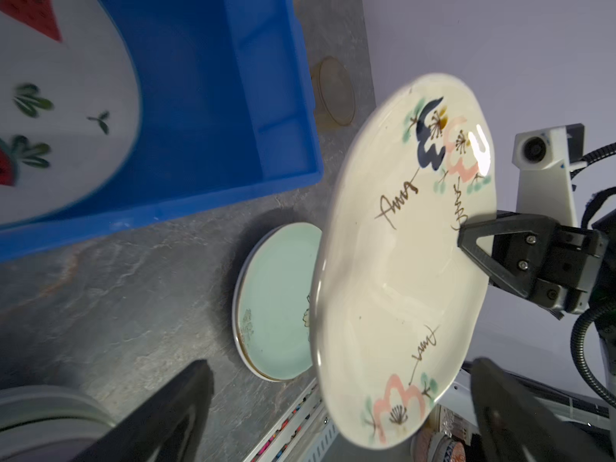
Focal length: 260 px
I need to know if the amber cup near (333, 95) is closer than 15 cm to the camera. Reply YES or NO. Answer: NO.
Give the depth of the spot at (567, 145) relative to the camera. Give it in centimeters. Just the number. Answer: 19.3
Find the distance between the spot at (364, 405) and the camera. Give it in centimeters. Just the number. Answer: 12.9
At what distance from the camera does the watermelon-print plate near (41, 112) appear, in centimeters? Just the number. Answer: 20.6
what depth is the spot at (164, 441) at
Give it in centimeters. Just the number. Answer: 7.8
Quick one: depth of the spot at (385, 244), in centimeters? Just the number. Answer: 14.0
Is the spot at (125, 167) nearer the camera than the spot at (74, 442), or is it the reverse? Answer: spot at (74, 442)
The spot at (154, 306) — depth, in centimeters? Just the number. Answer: 27.1
